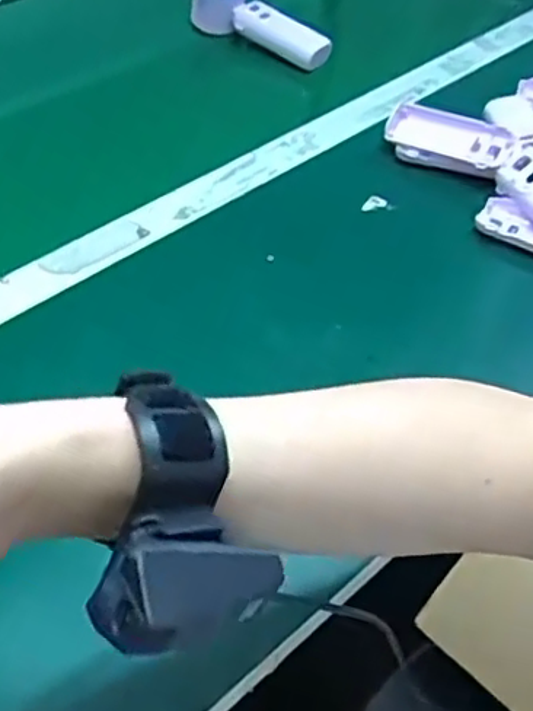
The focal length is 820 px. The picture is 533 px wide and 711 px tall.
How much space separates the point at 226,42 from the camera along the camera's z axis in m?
0.861

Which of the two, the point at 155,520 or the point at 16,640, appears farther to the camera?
the point at 16,640

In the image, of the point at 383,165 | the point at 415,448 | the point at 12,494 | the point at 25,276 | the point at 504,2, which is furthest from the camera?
the point at 504,2

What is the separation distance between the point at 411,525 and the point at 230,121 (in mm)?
640

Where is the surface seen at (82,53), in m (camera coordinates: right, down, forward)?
(-0.243, -0.399, 1.068)

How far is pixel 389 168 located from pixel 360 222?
73 millimetres

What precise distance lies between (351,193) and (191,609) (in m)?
0.483

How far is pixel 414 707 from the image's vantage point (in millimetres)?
594

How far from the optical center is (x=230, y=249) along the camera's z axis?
25.11 inches

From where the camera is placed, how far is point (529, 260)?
25.74 inches

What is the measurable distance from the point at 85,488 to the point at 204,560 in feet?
0.159

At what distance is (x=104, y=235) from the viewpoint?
2.091 ft

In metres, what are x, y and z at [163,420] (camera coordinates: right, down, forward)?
(-0.037, 0.023, 0.292)

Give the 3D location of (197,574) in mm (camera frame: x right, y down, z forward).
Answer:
(-24, 74, 280)

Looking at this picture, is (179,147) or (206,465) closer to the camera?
(206,465)

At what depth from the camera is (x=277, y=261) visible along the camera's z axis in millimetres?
636

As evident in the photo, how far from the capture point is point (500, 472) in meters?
0.352

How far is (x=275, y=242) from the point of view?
0.652 m

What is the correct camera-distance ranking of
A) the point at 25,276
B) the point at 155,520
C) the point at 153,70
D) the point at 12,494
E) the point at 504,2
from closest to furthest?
the point at 12,494 → the point at 155,520 → the point at 25,276 → the point at 153,70 → the point at 504,2

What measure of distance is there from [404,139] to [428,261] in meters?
0.125

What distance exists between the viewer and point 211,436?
30.0 cm

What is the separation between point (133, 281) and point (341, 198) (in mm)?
196

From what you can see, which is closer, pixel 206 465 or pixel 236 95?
pixel 206 465
